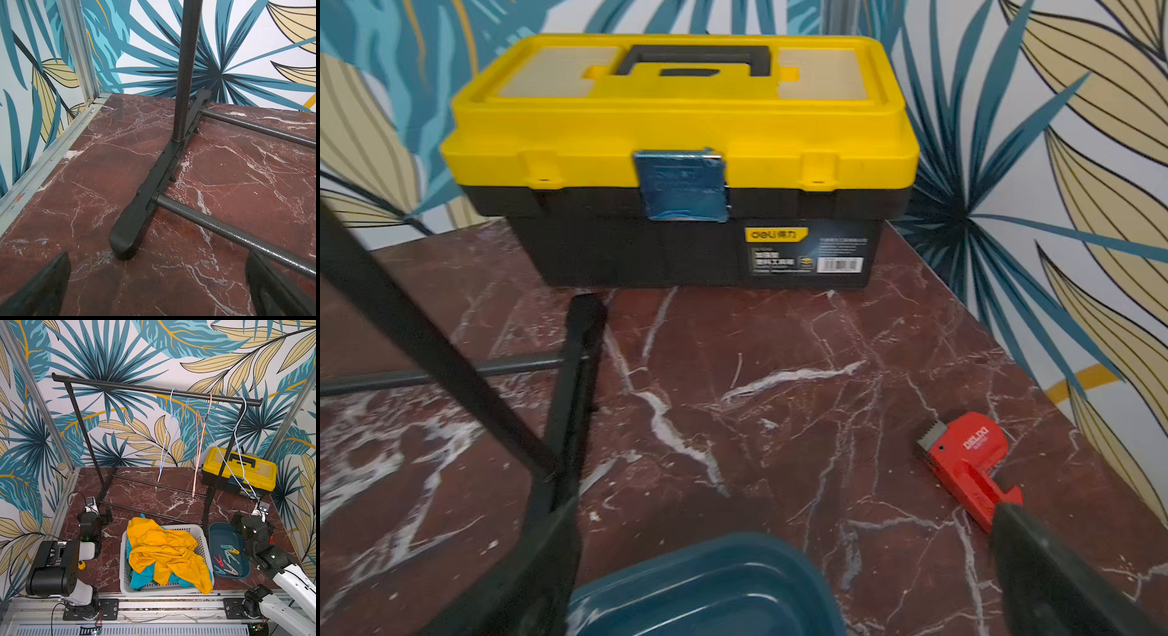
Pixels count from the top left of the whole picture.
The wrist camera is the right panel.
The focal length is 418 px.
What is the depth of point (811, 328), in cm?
40.1
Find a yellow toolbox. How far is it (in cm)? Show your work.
Position in the image: (682, 136)
Opposite edges: (445, 161), (917, 162)
Apparent span = sqrt((917 - 445)^2 + (162 - 161)^2) = 472 px
True span: about 34.7 cm
Depth = focal length * true span / apparent span = 418 * 34.7 / 472 = 30.7 cm
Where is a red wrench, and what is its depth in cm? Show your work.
Position in the image: (966, 471)
Opposite edges: (948, 490), (1006, 440)
Apparent span = sqrt((1006 - 948)^2 + (490 - 440)^2) = 77 px
True span: about 5.7 cm
Depth = focal length * true span / apparent span = 418 * 5.7 / 77 = 30.9 cm
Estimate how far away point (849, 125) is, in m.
0.303
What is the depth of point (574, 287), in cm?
42.7
